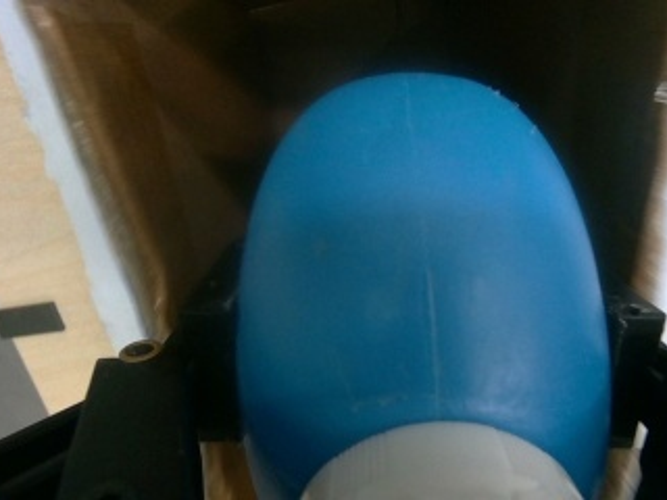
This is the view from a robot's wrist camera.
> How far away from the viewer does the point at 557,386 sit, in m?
Around 0.063 meters.
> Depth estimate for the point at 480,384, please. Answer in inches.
Around 2.4 inches.
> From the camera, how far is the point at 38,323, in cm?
Around 31.6 centimeters.
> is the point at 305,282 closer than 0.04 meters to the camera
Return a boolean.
False
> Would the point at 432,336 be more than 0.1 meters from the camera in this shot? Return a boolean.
False
